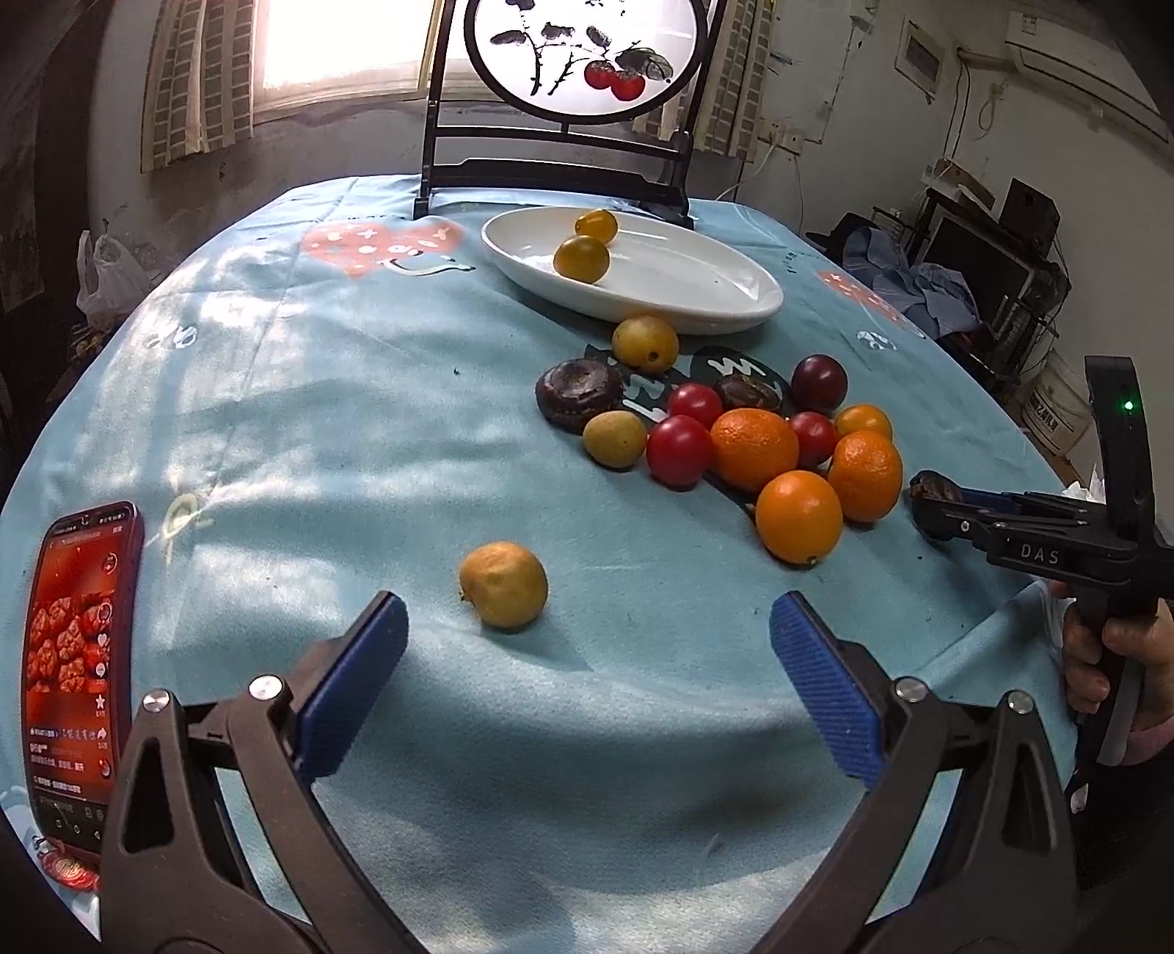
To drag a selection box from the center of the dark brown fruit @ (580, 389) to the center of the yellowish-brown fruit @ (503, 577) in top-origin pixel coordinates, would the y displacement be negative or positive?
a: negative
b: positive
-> b
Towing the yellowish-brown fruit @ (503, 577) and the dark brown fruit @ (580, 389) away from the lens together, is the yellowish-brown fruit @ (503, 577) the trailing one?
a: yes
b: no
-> a
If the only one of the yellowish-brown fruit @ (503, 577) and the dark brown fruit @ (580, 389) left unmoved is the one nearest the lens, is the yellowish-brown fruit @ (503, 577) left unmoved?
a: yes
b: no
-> a
